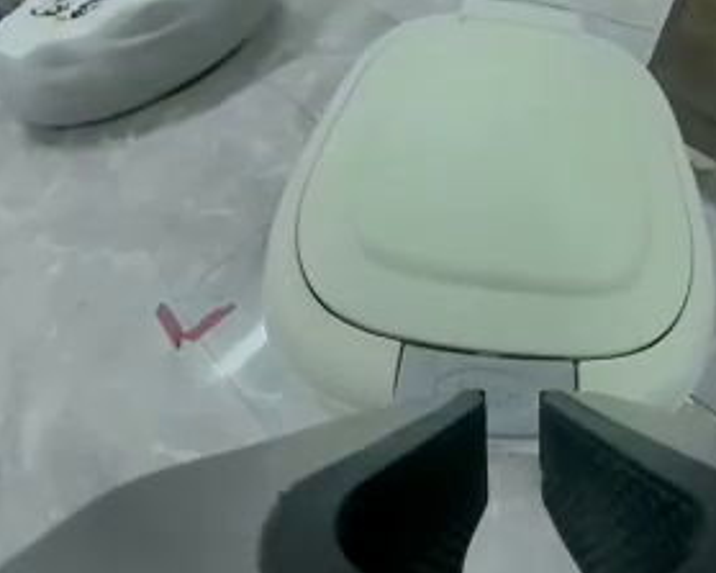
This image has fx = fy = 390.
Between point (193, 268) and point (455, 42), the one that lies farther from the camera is point (193, 268).
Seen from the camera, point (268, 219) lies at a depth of 70 centimeters.
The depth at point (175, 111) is 89 centimeters.
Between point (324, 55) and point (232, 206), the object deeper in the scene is point (324, 55).
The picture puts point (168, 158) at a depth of 83 centimeters.
